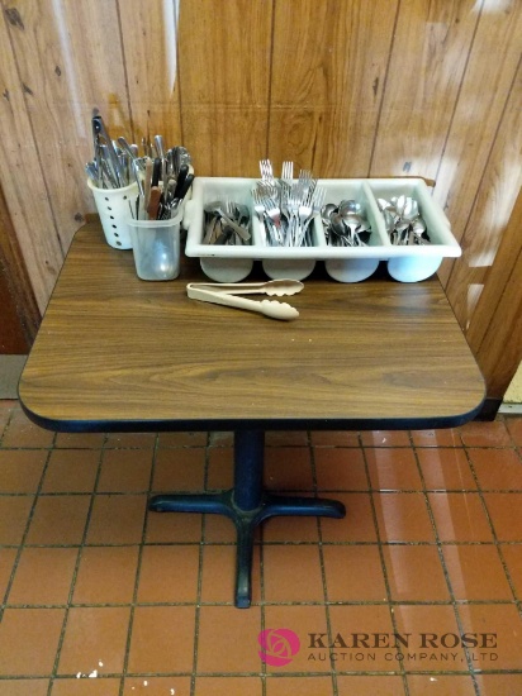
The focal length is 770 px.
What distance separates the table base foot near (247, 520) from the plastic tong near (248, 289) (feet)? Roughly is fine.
2 feet
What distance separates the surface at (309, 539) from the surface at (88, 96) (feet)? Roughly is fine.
4 feet
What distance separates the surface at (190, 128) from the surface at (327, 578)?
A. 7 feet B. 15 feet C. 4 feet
C. 4 feet
